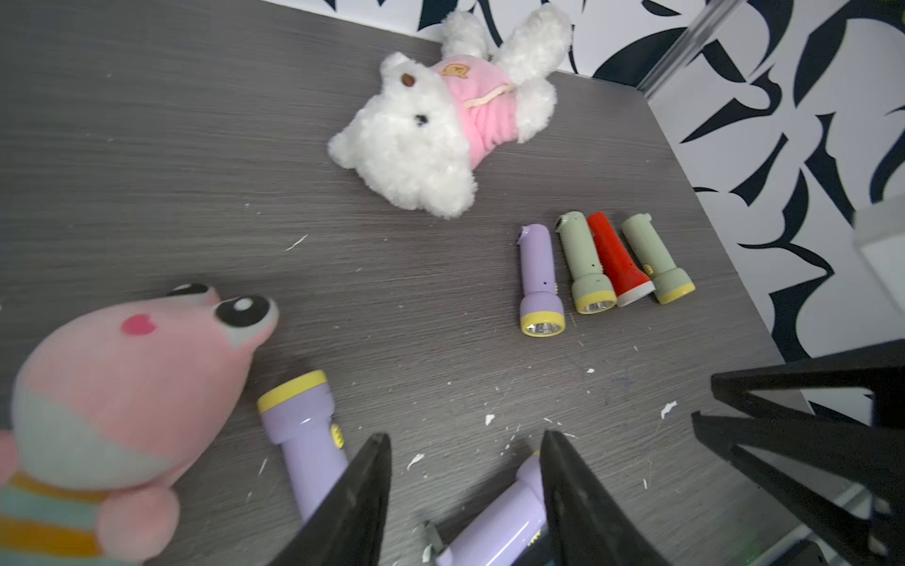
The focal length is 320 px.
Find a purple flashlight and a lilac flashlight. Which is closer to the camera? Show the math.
Purple flashlight: pixel (297, 407), depth: about 21.8 cm
Lilac flashlight: pixel (542, 305), depth: about 31.9 cm
Compare the depths: 21.8 < 31.9
Closer to the camera: purple flashlight
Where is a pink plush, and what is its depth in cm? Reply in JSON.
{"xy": [130, 384], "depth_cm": 15.6}
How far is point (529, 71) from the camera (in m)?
0.38
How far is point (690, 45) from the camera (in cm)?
63.2
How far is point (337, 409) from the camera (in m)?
0.26
